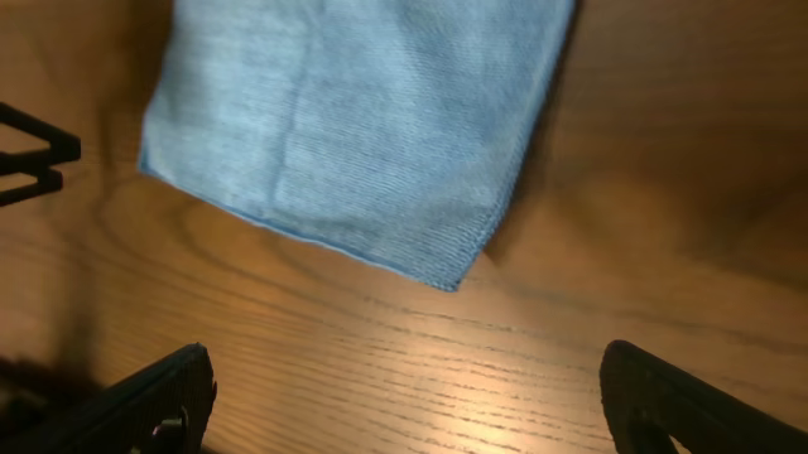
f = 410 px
| TCP to the cloth near (344, 109) along tool axis | 174mm |
| the cloth near (344, 109) sideways distance from gripper | Left 34mm |
